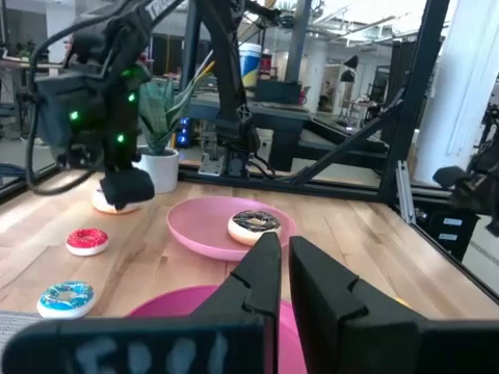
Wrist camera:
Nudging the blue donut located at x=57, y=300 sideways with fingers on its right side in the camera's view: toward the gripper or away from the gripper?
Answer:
Away from the gripper
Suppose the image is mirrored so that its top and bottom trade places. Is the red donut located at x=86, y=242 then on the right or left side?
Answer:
Left
